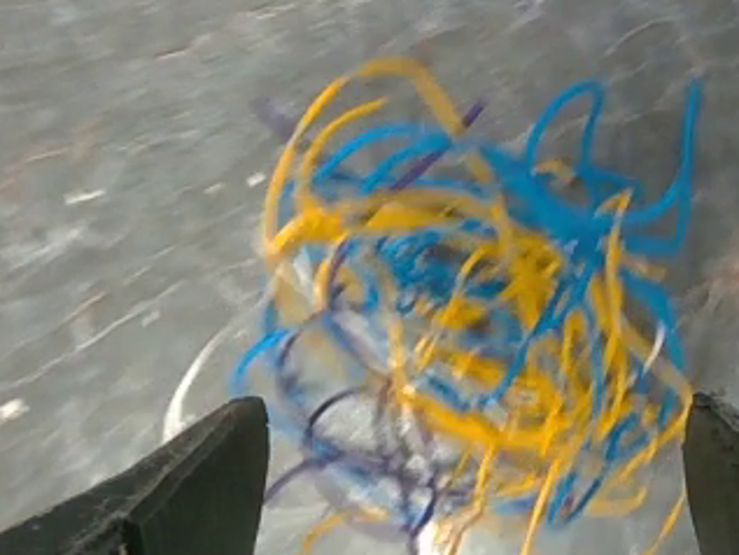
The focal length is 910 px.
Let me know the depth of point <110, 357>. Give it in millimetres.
290 mm
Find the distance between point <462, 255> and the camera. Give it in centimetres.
23.2 cm
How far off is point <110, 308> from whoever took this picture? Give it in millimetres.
288 mm
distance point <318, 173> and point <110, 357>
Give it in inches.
3.6 in
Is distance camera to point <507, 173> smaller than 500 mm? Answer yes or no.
yes
